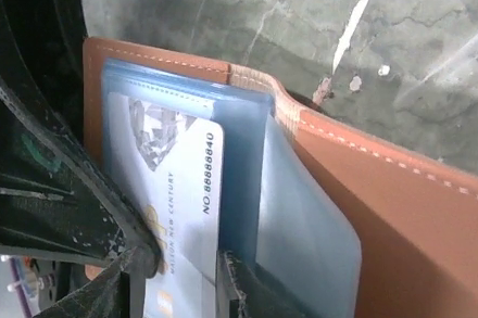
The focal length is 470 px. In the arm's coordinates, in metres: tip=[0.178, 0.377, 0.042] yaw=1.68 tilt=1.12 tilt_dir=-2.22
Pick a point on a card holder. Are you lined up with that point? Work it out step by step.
Card holder: pixel (469, 246)
Going straight down, the gripper lands at: (197, 256)
Offset right in the picture ≈ 0.078 m
Offset up in the picture ≈ 0.021 m
Picture right, in the arm's axes = (cos(yaw), sin(yaw)) = (cos(1.68), sin(1.68)) = (-0.109, 0.994)
Picture up, in the arm's axes = (-sin(yaw), cos(yaw)) = (-0.994, -0.109)
Move = offset right × picture right + offset up × picture up = 0.078 × (-0.109, 0.994) + 0.021 × (-0.994, -0.109) = (-0.029, 0.075) m
Target = tip + move = (0.178, 0.377) + (-0.029, 0.075) = (0.149, 0.452) m
Distance to move = √((-0.029)² + 0.075²) = 0.080 m
Lined up (within 0.02 m)? 0.080 ≥ 0.02, so no
